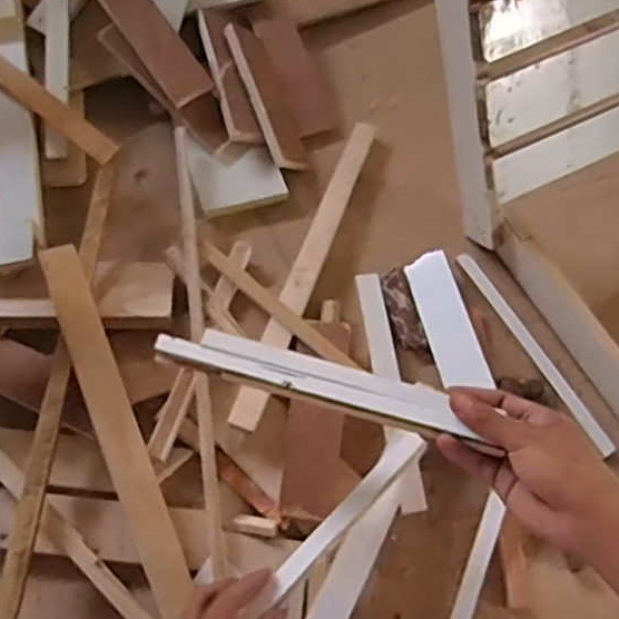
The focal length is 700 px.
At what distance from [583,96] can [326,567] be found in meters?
0.527

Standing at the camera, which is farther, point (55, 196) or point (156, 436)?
point (55, 196)

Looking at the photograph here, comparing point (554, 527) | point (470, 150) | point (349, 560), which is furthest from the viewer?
point (470, 150)

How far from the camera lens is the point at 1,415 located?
0.678m

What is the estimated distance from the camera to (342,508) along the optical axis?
1.972 ft

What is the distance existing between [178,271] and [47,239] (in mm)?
153

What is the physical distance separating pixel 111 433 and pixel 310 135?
1.450 feet

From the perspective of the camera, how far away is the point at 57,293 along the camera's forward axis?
2.208 ft

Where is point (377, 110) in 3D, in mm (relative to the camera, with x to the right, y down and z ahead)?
(88, -258, 916)

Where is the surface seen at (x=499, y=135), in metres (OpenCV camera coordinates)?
(0.186, -0.171, 0.702)

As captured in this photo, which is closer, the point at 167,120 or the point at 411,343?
the point at 411,343

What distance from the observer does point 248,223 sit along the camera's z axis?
825 millimetres

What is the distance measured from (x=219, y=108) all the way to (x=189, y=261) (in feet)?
0.668

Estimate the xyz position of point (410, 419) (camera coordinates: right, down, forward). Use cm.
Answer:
(8.0, 8.7, 56.7)

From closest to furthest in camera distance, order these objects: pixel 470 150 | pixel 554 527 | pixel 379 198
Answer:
pixel 554 527 < pixel 470 150 < pixel 379 198

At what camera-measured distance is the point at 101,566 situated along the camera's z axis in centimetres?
61.5

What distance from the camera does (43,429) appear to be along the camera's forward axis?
0.636 metres

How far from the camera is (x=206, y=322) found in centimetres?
71.5

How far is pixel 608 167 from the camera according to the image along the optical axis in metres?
0.895

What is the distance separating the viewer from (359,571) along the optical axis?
2.135ft

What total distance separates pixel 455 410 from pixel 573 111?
1.187 ft

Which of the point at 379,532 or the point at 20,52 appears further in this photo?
the point at 20,52

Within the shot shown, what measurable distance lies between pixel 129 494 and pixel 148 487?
0.73 inches
